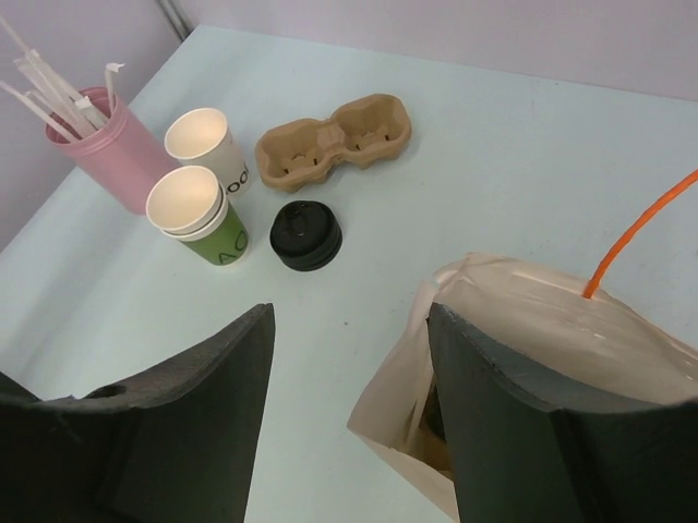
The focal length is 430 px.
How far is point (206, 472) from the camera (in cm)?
8.1
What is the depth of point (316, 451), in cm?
44.8
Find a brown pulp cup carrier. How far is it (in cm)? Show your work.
Pixel: (369, 130)
Opposite edges: (259, 168), (408, 118)
Apparent size = sqrt((408 - 259)^2 + (168 - 118)^2) = 157 px
Actual size ≈ 21.1 cm
Depth = focal length * actual size / apparent size = 430 * 21.1 / 157 = 57.8 cm
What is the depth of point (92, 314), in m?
0.585
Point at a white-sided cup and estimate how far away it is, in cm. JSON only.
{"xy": [200, 138], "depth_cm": 59.1}
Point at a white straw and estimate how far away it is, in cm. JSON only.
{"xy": [35, 108], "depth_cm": 52.5}
